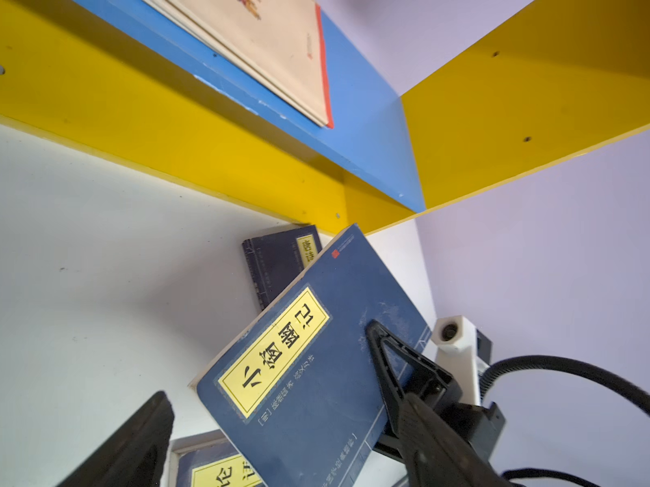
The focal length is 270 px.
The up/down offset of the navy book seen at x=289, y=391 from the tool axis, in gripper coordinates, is 8 centimeters down.
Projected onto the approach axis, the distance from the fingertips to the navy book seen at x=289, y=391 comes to 6 centimeters.
